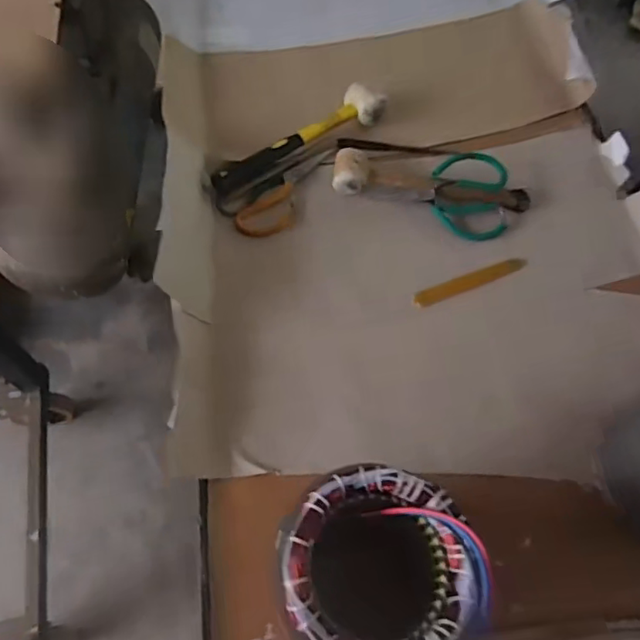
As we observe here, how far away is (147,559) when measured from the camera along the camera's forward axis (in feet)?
4.312

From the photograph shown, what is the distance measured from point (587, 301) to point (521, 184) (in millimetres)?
205

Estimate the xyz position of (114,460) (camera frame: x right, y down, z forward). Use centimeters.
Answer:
(-51.2, 35.0, 141.1)

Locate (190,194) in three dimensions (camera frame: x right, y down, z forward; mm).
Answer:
(-161, -156, 700)

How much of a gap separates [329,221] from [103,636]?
41.05 inches

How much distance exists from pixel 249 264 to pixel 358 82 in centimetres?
33.5

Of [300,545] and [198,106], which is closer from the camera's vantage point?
[300,545]

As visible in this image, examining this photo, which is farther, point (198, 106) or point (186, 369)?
point (198, 106)

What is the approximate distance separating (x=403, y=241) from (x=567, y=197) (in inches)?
9.38

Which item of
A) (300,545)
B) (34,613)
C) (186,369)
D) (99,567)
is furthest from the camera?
(99,567)

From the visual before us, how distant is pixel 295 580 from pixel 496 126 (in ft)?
2.276

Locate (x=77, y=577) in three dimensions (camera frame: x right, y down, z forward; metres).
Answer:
(-0.539, 0.571, 1.261)

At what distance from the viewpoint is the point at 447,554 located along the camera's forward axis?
434mm

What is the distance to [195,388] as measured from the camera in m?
0.605

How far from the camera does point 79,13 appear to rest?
1.279 meters

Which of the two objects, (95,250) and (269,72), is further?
(95,250)

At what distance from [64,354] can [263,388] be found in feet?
3.484

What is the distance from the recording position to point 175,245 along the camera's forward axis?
64.3 centimetres

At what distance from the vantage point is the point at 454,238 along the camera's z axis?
2.449 feet

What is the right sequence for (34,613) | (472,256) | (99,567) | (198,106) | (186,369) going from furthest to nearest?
(99,567), (34,613), (198,106), (472,256), (186,369)

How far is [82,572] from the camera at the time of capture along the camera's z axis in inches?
49.94

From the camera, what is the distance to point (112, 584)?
50.04 inches

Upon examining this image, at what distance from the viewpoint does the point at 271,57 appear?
82.5 centimetres
